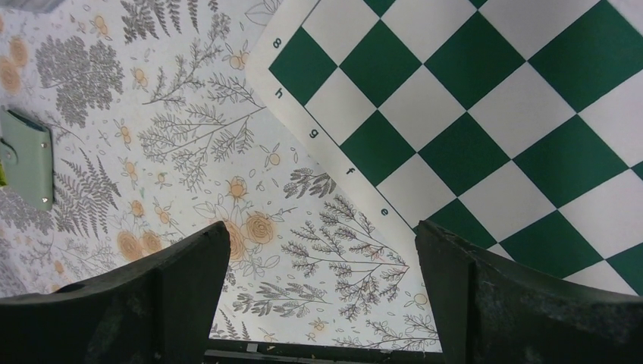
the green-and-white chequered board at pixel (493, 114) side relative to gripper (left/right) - Right
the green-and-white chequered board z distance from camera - 182 millimetres
